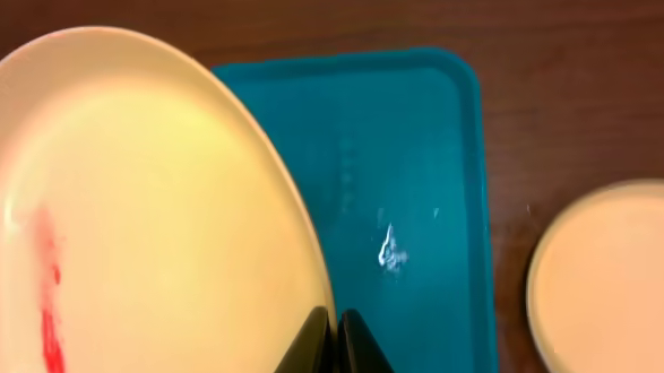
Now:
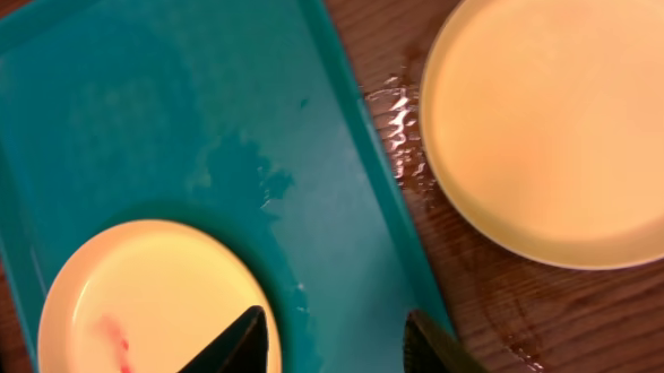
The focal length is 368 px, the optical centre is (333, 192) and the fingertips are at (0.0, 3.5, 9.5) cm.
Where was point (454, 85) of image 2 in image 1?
[556, 253]
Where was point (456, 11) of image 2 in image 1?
[578, 203]
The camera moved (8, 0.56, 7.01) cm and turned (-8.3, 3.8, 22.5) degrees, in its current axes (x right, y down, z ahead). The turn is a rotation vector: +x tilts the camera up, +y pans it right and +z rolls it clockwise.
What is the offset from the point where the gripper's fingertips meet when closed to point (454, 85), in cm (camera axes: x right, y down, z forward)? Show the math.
Match in image 1: (556, 253)
Lens distortion: small
With the camera's turn undone = (556, 253) rotated by (8.3, -3.8, -22.5) degrees = (521, 117)
Shift in x = 521 - 454 = 67 px
Pixels from centre = 521 - 333 = 188 px
Depth = (focal length × move right - pixels from centre × move ahead) / shift = (368 × 8 - 188 × 7.01) / 67 = (2944 - 1317.88) / 67 = 1626.12 / 67 = 24.3 cm
Right of the camera = (x - centre x) × depth / focal length = (454 - 333) × 24.3 / 368 = 8.0 cm
Down from the camera = (y - centre y) × depth / focal length = (85 - 192) × 24.3 / 368 = -7.1 cm
Offset = (right, down, depth) - fingertips = (8.0, -7.1, 24.3) - (0.0, 3.5, 9.5) = (8.0, -10.6, 14.8) cm
Between the fingers? no
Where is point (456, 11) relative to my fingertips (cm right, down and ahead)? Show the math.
Match in image 1: (578, 203)
Lens distortion: small
With the camera's turn undone = (578, 203) rotated by (8.3, -3.8, -22.5) degrees = (526, 63)
Shift in x = 526 - 456 = 70 px
Pixels from centre = 526 - 333 = 193 px
Depth = (focal length × move right - pixels from centre × move ahead) / shift = (368 × 8 - 193 × 7.01) / 70 = (2944 - 1352.93) / 70 = 1591.07 / 70 = 22.7 cm
Right of the camera = (x - centre x) × depth / focal length = (456 - 333) × 22.7 / 368 = 7.6 cm
Down from the camera = (y - centre y) × depth / focal length = (11 - 192) × 22.7 / 368 = -11.2 cm
Offset = (right, down, depth) - fingertips = (7.6, -11.2, 22.7) - (0.0, 3.5, 9.5) = (7.6, -14.7, 13.2) cm
Between the fingers? no
